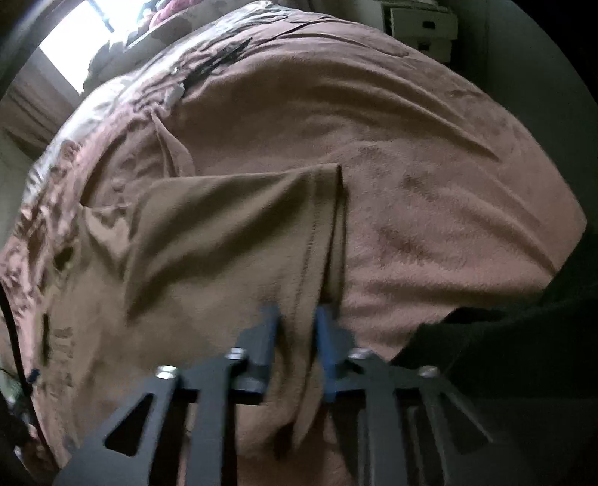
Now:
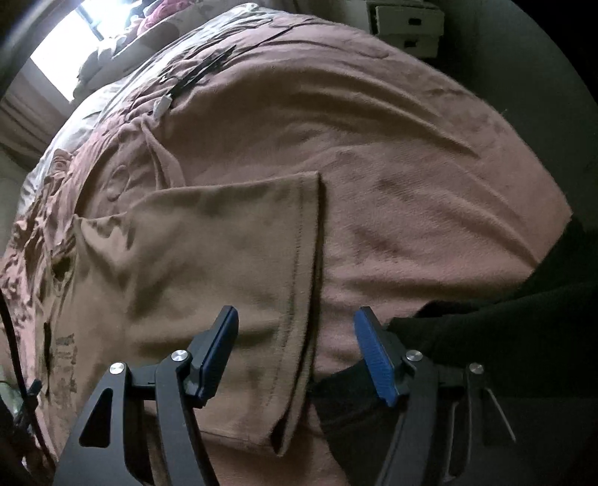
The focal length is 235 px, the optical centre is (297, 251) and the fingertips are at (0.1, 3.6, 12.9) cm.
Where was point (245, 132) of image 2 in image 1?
[263, 123]
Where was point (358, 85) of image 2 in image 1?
[381, 81]
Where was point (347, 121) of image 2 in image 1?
[370, 116]
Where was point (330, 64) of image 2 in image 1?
[351, 58]
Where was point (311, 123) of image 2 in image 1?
[333, 116]
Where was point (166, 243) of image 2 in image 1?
[172, 235]
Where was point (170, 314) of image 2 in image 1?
[175, 309]
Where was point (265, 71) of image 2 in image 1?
[284, 62]
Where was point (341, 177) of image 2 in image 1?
[365, 172]
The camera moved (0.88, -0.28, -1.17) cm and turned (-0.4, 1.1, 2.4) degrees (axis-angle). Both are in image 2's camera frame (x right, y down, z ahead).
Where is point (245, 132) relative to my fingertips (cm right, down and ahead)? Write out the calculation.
Same point in image 1: (263, 123)
Lens distortion: too large to triangulate
Depth by eye: about 19.1 cm
Right of the camera: about -4.8 cm
Down from the camera: about -10.8 cm
Offset = (right, down, depth) - fingertips = (-4.8, -10.8, 19.1) - (0.1, 3.6, 12.9) = (-4.9, -14.4, 6.2) cm
Would the fingertips close on that exact spot? no
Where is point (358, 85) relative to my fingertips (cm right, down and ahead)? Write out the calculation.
Same point in image 1: (381, 81)
Lens distortion: too large to triangulate
Depth by eye: about 16.1 cm
Right of the camera: about 5.3 cm
Down from the camera: about -14.3 cm
Offset = (right, down, depth) - fingertips = (5.3, -14.3, 16.1) - (0.1, 3.6, 12.9) = (5.2, -17.9, 3.2) cm
Would the fingertips close on that exact spot? no
